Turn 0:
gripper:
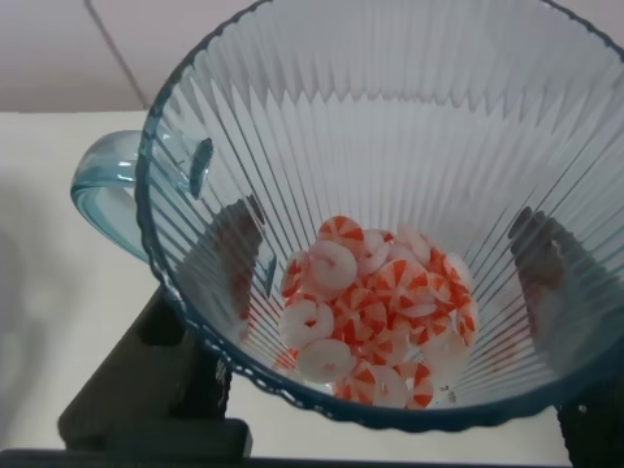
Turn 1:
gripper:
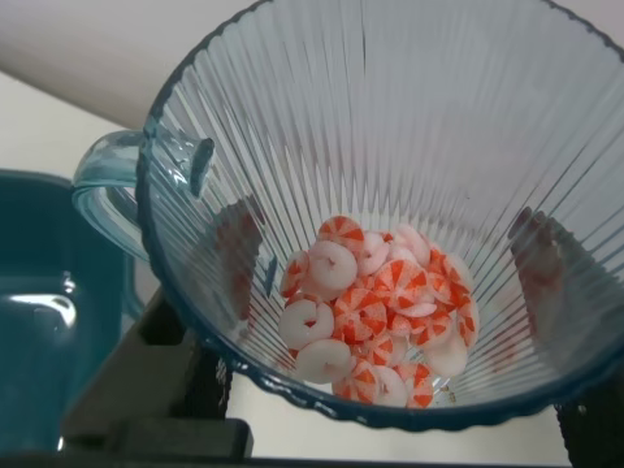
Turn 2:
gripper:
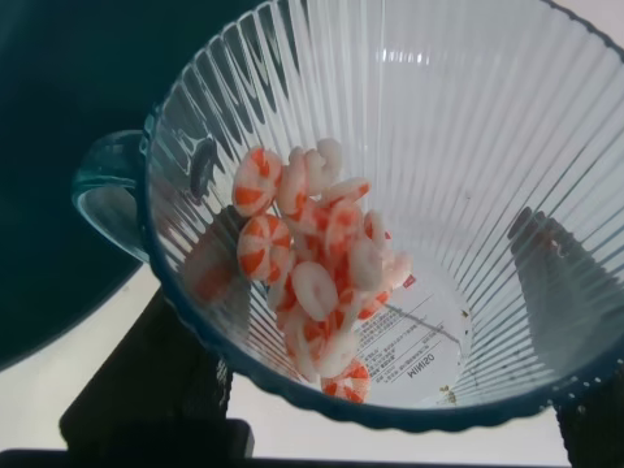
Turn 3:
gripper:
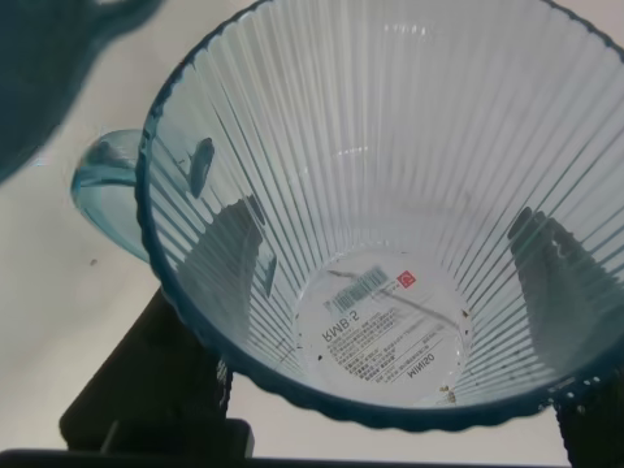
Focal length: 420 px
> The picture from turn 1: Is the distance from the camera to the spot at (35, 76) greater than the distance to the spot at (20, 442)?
Yes.
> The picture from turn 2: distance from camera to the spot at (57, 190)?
5.9 inches.
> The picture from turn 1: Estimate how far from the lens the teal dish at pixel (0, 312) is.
11.9 inches.
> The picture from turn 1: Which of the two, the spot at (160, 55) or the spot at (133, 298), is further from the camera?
The spot at (160, 55).
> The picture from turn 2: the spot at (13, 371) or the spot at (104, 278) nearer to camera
The spot at (104, 278).
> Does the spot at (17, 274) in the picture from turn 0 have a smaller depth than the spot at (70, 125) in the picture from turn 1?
Yes.
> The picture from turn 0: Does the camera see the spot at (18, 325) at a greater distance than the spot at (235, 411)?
Yes.
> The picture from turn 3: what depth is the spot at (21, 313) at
10.3 inches.
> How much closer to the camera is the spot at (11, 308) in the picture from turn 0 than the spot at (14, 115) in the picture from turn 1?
5.8 inches.
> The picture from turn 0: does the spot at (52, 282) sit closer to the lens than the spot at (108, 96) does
Yes.
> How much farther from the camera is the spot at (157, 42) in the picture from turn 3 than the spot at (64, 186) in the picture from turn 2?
4.6 inches.
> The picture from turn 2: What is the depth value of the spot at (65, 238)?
5.8 inches.
